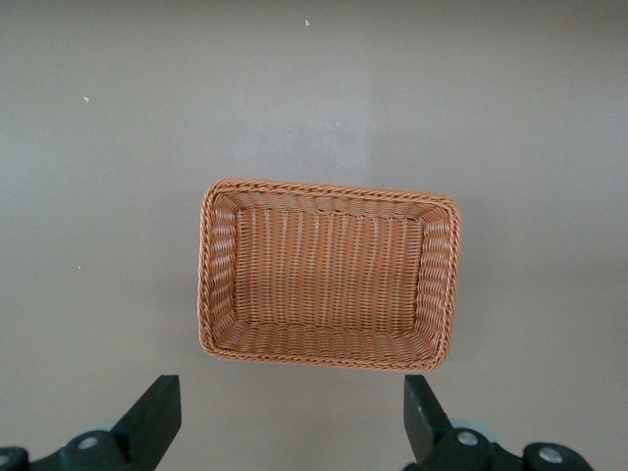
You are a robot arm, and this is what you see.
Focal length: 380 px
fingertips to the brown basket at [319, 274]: 0.399 meters
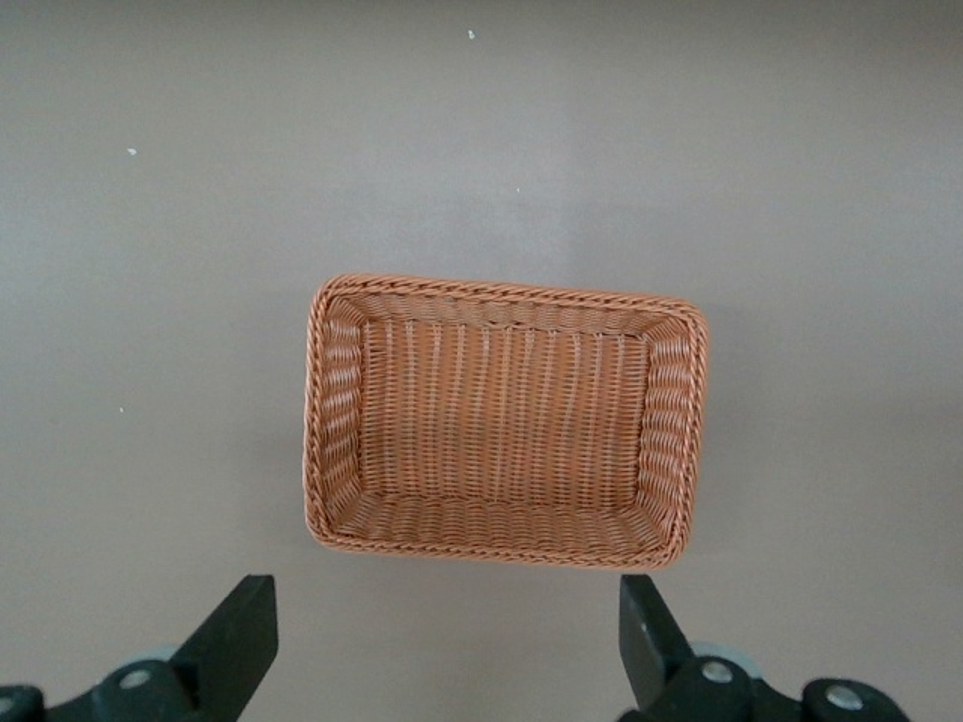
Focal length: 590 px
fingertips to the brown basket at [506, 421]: 0.400 meters
